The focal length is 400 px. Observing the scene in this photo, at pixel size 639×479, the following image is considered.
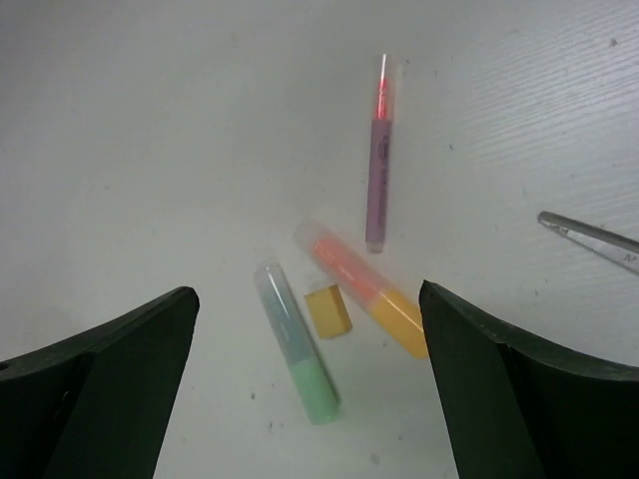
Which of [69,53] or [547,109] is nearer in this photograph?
[547,109]

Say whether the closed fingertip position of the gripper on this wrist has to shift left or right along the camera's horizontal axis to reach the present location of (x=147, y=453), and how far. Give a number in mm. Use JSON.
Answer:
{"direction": "left", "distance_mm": 42}

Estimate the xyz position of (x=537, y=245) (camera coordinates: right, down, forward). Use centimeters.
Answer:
(11.7, 0.2, 21.1)

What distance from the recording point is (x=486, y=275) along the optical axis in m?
0.23

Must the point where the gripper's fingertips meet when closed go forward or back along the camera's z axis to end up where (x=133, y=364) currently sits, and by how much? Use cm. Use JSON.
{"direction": "back", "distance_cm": 5.0}

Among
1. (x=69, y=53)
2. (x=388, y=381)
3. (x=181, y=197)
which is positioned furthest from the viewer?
(x=69, y=53)

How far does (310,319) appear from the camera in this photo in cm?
28.6

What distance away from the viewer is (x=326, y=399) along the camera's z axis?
28.0cm

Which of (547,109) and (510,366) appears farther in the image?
(547,109)

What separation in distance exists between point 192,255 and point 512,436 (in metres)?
0.30

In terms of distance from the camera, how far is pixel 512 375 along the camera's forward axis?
7.7 cm

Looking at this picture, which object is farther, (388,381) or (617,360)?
(388,381)

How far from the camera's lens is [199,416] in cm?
35.3

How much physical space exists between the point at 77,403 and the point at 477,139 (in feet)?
0.71

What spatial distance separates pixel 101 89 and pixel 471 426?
429mm

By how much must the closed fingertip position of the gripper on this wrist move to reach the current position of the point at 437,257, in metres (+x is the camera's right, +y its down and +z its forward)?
(0.075, -0.010, 0.089)

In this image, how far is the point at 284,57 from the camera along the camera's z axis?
279 millimetres

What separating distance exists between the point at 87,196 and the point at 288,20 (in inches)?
11.02

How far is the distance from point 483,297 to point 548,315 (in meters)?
0.03

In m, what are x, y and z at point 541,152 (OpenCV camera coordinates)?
(0.116, -0.048, 0.207)

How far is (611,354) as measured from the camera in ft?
0.65

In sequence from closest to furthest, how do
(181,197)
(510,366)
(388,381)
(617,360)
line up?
1. (510,366)
2. (617,360)
3. (388,381)
4. (181,197)

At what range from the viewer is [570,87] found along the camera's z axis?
19.8 centimetres

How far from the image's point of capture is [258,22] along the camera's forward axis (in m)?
0.29

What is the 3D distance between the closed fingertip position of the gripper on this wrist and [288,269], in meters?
0.14

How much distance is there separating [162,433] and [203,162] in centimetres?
24.7

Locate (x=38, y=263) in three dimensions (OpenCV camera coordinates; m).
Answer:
(-0.340, 0.026, 0.469)
